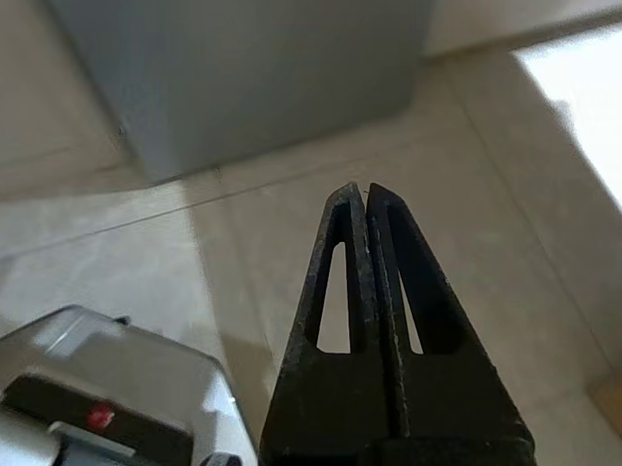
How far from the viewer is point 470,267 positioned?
0.967 metres

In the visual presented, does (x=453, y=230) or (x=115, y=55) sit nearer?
(x=115, y=55)

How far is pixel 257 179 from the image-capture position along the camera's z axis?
1.054 metres

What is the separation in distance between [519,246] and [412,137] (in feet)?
1.044

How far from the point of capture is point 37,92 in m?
0.842

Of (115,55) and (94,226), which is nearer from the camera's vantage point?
(115,55)

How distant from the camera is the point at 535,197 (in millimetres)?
1021

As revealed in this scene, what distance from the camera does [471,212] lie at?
101.5cm

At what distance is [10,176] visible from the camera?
1.003 meters

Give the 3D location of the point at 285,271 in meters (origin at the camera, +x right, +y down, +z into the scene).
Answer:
(-0.049, 0.072, 0.980)

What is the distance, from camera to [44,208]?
1050 mm

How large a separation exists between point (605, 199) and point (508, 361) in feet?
1.328

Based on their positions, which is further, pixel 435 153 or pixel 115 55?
pixel 435 153

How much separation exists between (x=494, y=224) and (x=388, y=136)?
291 mm

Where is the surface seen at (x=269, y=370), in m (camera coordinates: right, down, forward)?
(-0.073, 0.245, 0.914)

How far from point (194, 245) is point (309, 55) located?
42.7 centimetres

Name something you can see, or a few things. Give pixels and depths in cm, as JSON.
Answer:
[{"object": "floor tiles", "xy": [484, 261], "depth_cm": 97.2}]

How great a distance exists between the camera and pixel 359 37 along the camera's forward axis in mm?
849
